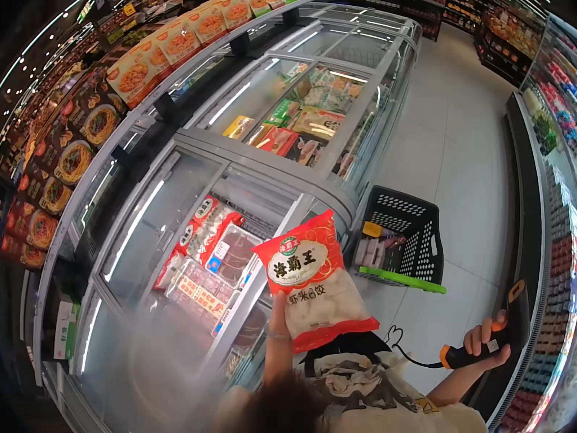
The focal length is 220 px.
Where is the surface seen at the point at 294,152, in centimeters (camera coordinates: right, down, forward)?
(2.5, -29.1, 98.7)

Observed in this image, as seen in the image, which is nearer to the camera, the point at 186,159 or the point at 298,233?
the point at 298,233

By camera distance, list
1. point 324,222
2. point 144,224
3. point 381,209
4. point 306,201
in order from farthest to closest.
point 381,209, point 144,224, point 306,201, point 324,222

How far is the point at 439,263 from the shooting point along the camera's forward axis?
29.68 inches

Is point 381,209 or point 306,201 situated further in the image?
point 381,209

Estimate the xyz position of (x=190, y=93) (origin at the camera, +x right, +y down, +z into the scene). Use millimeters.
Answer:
(-511, -623, 926)

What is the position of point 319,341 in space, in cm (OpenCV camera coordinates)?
(5.4, 22.6, 35.4)

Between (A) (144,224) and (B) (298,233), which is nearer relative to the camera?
(B) (298,233)

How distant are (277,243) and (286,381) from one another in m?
0.24

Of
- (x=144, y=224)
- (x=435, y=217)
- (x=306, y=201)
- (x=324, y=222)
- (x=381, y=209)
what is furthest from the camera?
(x=381, y=209)

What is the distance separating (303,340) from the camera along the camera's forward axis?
14.17 inches

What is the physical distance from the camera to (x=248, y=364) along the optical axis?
0.67m

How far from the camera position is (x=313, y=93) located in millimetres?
1139

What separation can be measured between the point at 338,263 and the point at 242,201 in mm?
654

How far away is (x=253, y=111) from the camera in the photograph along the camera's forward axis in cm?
117.9

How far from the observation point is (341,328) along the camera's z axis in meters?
0.33

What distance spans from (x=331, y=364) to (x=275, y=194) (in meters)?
0.53

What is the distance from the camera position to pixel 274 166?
27.83 inches

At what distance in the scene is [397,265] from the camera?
1.23 metres

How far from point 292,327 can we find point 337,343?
494 millimetres

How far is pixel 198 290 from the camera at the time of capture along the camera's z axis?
87.3cm

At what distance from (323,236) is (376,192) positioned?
80.6 cm

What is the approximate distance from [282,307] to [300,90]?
47.37 inches
